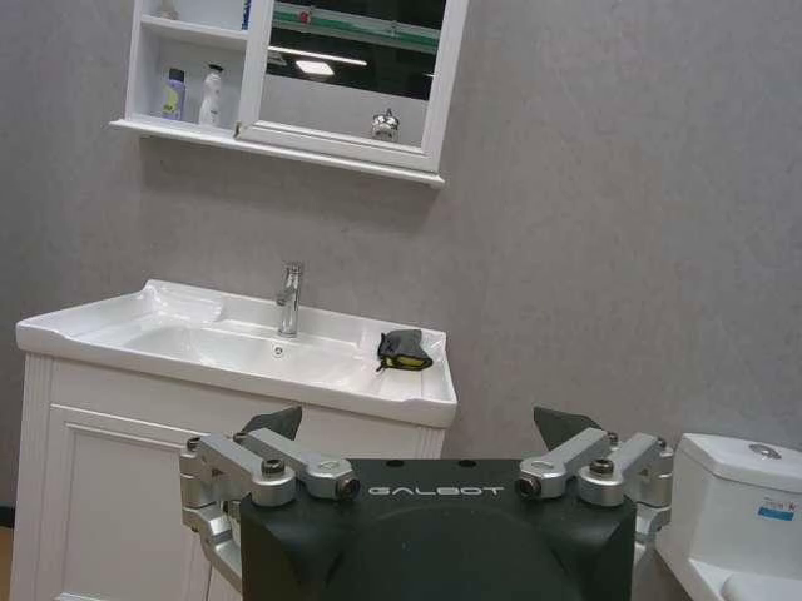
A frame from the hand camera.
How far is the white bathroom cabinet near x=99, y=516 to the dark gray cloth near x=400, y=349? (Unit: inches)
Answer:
27.0 inches
